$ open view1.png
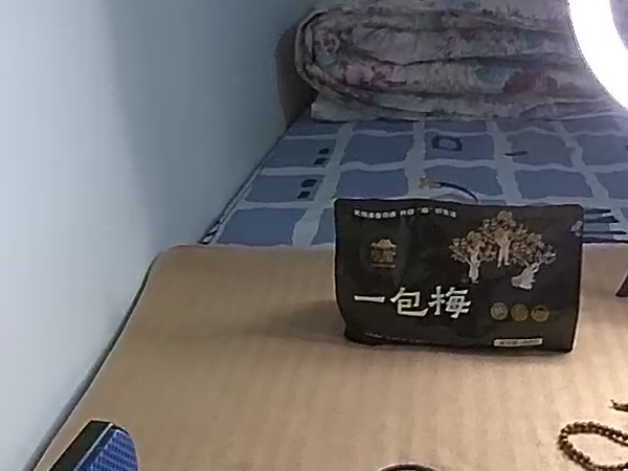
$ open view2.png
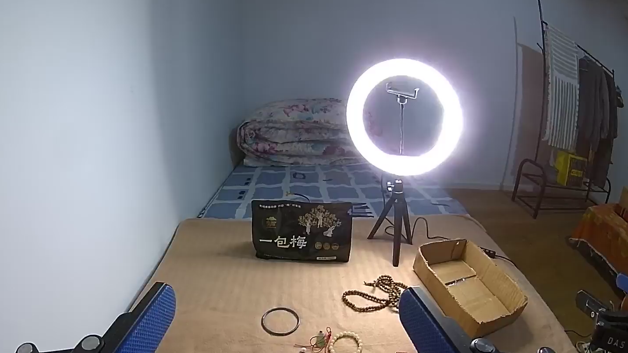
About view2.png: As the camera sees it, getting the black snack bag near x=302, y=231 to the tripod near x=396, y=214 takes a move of 227 mm to the right, 39 mm up and 16 mm back.
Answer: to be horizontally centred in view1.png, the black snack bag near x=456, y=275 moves left.
